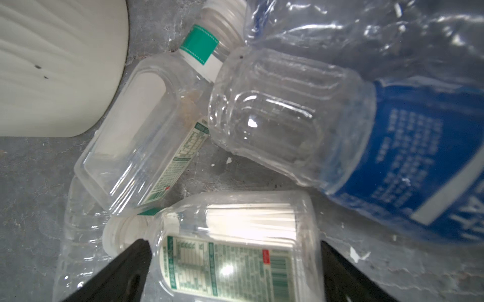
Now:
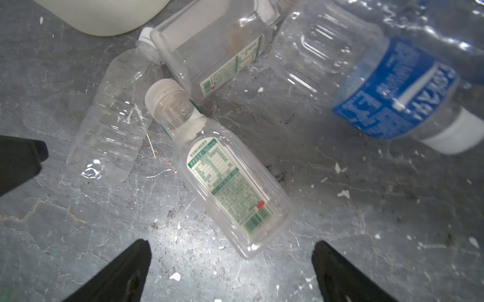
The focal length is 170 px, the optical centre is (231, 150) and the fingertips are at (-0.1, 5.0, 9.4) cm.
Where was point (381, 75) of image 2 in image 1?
[373, 175]
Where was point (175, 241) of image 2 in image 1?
out of view
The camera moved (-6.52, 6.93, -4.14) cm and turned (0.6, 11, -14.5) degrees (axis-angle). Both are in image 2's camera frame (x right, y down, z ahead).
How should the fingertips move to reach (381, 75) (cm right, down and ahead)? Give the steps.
Same point in image 1: (373, 175)
Lens distortion: small
Without the rotation = (373, 175) rotated by (-0.6, -11, 14.5) degrees = (316, 201)
Disparity in y = 201 - 75 = 126 px
Pixels from centre = 201 - 150 = 51 px
Depth = (focal length · move down - pixels from centre · move ahead) / disparity = (170 · 6.93 - 51 · (-4.14)) / 126 = (1178.1 - (-211.14)) / 126 = 1389.24 / 126 = 11.0 cm
Right of the camera ≈ 9.8 cm
Down from the camera ≈ -4.6 cm
From the fingertips = (right, down, depth) - fingertips = (9.8, -4.6, 11.0) - (-0.1, 5.0, 9.4) = (9.9, -9.6, 1.6) cm
Between the fingers? no
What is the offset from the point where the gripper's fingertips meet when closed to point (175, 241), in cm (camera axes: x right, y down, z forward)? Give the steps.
Same point in image 1: out of view, so can't triangulate
Depth by eye ≈ 19.1 cm
Right of the camera ≈ -6.3 cm
Down from the camera ≈ 9.6 cm
From the fingertips = (right, down, depth) - fingertips = (-6.3, 9.6, 19.1) - (-0.1, 5.0, 9.4) = (-6.2, 4.6, 9.7) cm
Between the fingers? no
